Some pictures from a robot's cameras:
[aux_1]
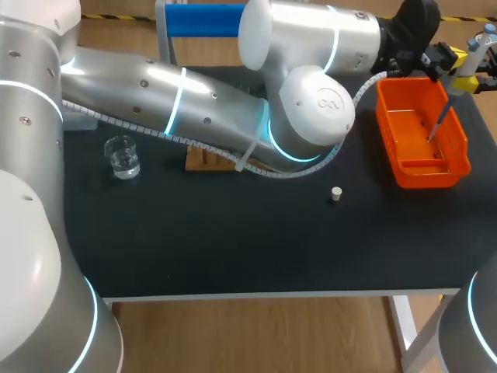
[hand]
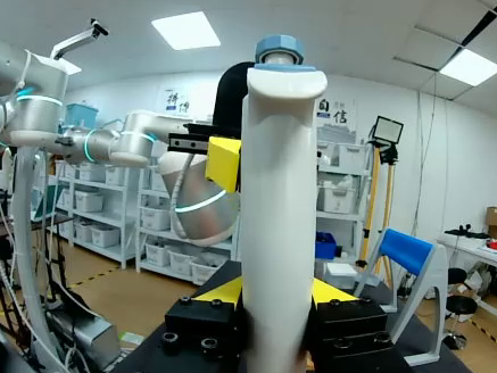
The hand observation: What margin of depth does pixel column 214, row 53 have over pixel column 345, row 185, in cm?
61 cm

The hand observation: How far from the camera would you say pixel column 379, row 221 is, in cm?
241 cm

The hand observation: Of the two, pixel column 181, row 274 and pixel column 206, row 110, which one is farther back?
pixel column 206, row 110

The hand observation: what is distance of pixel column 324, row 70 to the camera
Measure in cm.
258 cm

